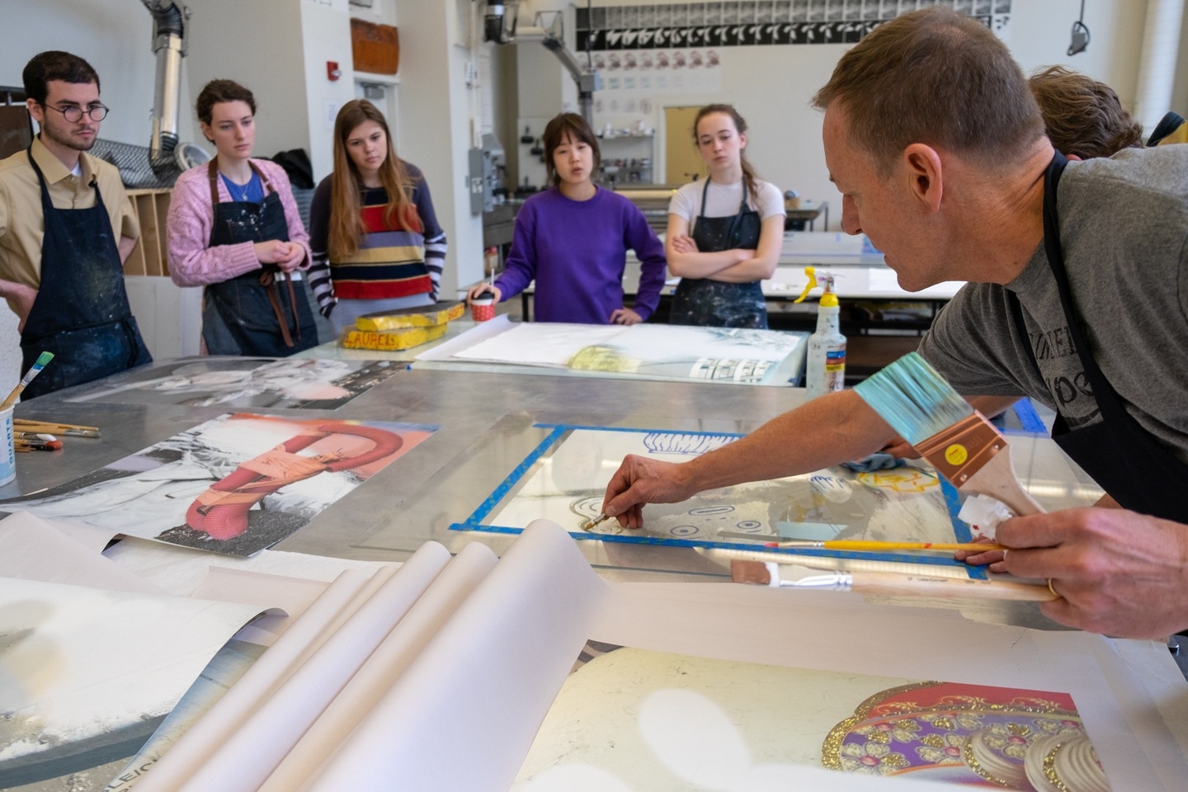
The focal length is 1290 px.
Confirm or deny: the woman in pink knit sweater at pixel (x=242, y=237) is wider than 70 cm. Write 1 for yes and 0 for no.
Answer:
0
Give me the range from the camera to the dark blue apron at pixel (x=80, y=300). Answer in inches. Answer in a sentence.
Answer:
The dark blue apron at pixel (x=80, y=300) has a depth from the camera of 133.1 in.
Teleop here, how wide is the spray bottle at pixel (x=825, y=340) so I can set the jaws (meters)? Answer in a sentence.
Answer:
Edge to edge, the spray bottle at pixel (x=825, y=340) spans 0.074 m.
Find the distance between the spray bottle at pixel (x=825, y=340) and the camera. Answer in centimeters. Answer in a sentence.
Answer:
In this image, the depth of the spray bottle at pixel (x=825, y=340) is roughly 269.0 cm.
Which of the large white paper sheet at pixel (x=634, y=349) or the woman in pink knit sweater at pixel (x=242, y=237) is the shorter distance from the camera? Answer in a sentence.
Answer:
In the comparison between the large white paper sheet at pixel (x=634, y=349) and the woman in pink knit sweater at pixel (x=242, y=237), the closer to the camera is the large white paper sheet.
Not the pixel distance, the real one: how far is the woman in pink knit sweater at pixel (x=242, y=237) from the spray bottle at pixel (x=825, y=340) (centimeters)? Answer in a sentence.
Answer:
In the real scene, the woman in pink knit sweater at pixel (x=242, y=237) and the spray bottle at pixel (x=825, y=340) are separated by 178.2 cm, point to point.
